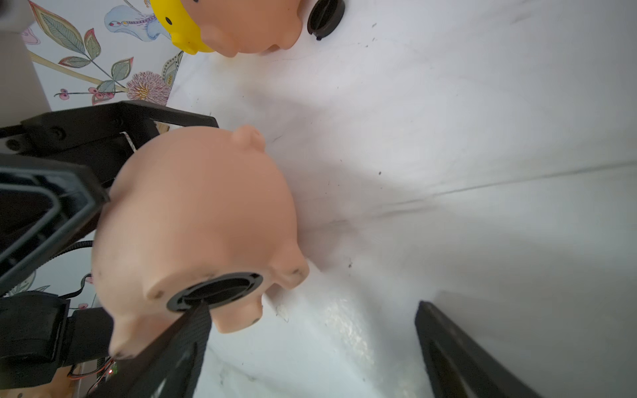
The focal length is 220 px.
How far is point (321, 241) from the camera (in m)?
0.14
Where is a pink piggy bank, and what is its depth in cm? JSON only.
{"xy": [195, 235], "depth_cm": 8.7}
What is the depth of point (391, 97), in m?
0.13
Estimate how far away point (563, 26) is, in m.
0.09
